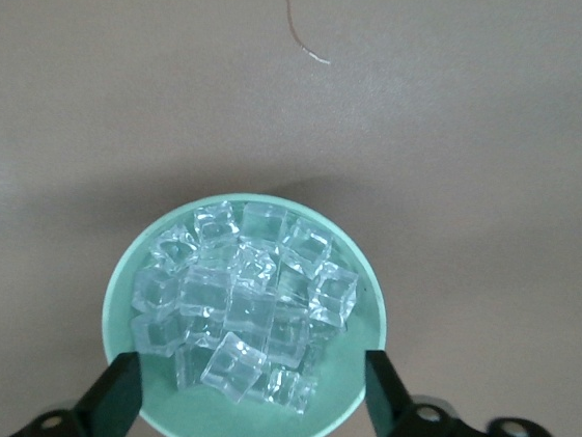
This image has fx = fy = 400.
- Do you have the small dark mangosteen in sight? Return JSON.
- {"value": false}
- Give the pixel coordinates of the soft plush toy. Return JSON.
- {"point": null}
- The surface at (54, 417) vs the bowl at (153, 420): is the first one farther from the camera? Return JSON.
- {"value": false}
